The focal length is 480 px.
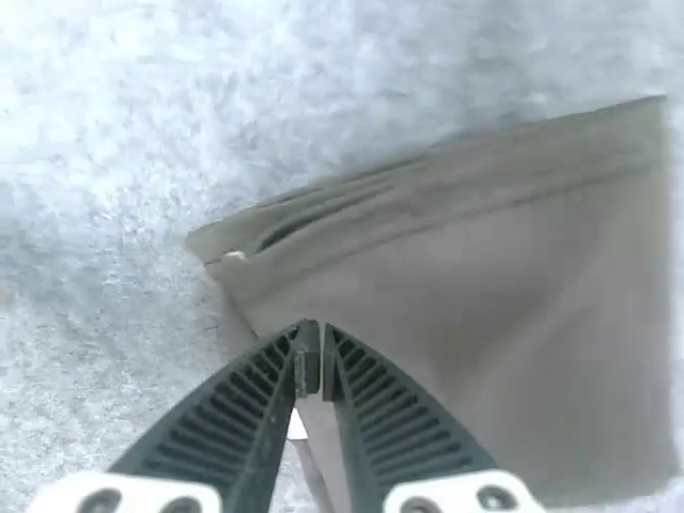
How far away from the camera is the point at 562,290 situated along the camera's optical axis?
18.3 centimetres

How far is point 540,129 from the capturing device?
168 millimetres

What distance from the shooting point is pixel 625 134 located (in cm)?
16.8

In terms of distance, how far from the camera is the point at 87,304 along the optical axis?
0.186m

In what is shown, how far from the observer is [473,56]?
16.4 cm

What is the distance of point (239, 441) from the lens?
8.8 centimetres

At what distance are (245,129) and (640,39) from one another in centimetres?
14.0

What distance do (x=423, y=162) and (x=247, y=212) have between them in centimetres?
6.6

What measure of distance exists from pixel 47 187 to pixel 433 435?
0.516 ft

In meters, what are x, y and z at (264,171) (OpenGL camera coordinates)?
(-0.032, 0.031, -0.175)

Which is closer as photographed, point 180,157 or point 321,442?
point 180,157

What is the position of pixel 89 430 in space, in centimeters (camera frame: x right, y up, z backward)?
(-11.2, -7.4, -20.6)

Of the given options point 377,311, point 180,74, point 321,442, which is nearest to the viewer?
point 180,74

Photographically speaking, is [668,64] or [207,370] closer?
[668,64]

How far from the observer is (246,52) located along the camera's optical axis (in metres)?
0.160

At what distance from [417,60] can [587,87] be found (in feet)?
0.200

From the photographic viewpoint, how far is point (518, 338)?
0.188 metres

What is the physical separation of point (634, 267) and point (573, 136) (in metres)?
0.057

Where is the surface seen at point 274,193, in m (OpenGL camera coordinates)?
(-0.029, 0.023, -0.176)

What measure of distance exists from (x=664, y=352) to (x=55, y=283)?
0.240 m

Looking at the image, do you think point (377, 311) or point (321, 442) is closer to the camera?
point (377, 311)

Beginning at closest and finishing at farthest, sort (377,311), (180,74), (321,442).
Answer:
1. (180,74)
2. (377,311)
3. (321,442)

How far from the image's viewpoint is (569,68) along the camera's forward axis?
16.7 cm
